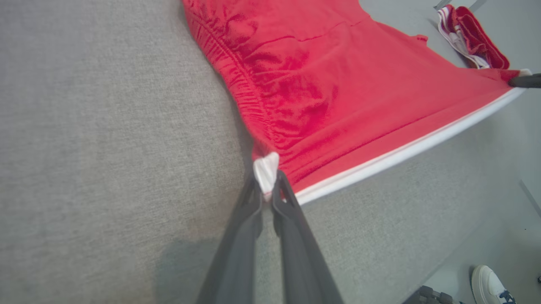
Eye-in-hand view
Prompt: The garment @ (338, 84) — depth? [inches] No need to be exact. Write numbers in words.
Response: seven inches

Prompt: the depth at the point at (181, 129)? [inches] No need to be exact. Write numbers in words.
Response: five inches

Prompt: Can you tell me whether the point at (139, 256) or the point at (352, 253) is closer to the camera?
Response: the point at (139, 256)

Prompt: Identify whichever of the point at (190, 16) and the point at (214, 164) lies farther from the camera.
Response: the point at (190, 16)

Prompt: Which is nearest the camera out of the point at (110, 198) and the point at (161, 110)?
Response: the point at (110, 198)

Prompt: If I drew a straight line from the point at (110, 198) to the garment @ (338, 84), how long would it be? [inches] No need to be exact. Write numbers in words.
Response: seven inches

